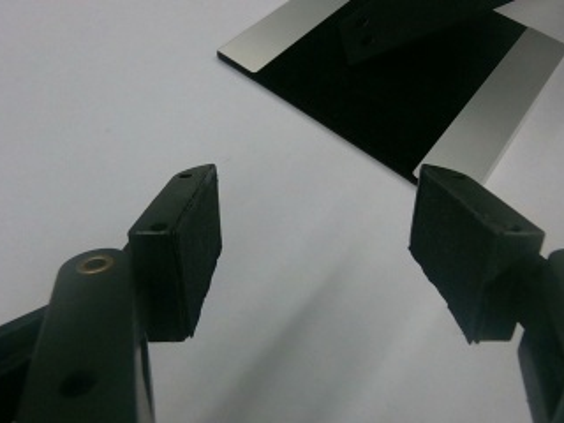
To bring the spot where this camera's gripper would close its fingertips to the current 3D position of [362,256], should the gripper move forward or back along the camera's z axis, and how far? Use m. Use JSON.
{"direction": "forward", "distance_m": 0.057}

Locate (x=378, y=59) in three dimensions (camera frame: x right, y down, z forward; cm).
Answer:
(5.7, -9.0, 22.4)

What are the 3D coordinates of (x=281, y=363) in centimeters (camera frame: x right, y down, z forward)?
(0.0, 5.7, 14.2)

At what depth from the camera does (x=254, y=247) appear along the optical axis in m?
0.165

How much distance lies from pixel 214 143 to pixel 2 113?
107 mm

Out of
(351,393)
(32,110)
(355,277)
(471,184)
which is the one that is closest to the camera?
(471,184)

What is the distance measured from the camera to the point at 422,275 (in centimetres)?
16.2

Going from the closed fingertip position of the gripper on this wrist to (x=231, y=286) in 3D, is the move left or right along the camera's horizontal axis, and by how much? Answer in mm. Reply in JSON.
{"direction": "left", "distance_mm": 28}

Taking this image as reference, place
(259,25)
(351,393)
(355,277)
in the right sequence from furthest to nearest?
(259,25)
(355,277)
(351,393)

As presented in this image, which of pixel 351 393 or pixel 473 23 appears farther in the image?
pixel 473 23

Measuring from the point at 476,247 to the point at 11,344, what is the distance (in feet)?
0.295

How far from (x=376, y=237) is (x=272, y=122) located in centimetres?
8.1

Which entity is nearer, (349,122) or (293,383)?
(293,383)

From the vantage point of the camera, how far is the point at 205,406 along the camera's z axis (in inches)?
5.26

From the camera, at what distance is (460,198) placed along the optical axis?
0.086m

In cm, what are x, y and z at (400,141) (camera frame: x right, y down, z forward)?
(6.1, -3.6, 19.5)

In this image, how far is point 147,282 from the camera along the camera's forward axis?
78mm

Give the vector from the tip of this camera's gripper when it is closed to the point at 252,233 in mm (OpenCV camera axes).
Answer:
(-20, 14, 60)

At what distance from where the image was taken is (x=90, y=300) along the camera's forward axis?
66 mm

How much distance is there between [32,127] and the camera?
0.191m

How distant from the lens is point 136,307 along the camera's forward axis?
0.222 feet

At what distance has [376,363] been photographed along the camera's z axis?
0.143 meters

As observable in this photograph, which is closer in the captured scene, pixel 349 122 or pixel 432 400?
pixel 432 400

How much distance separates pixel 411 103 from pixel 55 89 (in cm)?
19.1

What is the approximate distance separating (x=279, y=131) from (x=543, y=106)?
0.517 feet

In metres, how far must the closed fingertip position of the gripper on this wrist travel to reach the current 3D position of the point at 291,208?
0.068

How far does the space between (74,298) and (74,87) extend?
0.178 meters
